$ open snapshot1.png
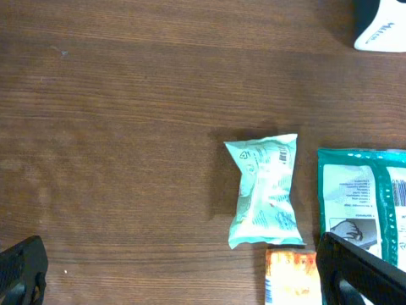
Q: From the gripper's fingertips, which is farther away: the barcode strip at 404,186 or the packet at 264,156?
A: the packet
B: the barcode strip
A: B
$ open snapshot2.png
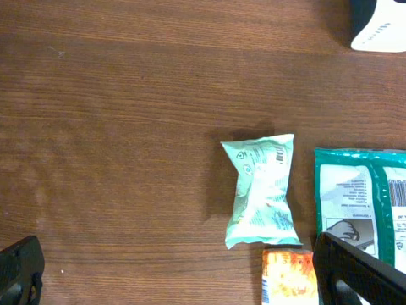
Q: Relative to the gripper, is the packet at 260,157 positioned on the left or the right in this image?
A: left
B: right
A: B
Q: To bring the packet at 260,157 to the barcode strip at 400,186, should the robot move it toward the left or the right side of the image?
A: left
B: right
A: B
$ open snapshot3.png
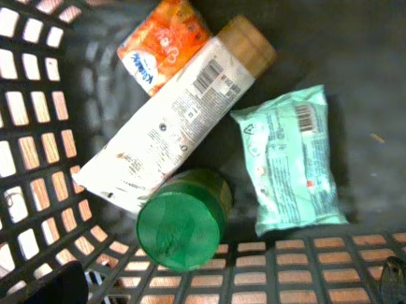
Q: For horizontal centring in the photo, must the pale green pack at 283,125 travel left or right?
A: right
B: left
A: B
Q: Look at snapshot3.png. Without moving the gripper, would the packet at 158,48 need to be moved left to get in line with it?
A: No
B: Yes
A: A
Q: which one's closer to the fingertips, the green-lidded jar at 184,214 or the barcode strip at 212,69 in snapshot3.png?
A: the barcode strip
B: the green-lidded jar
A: B
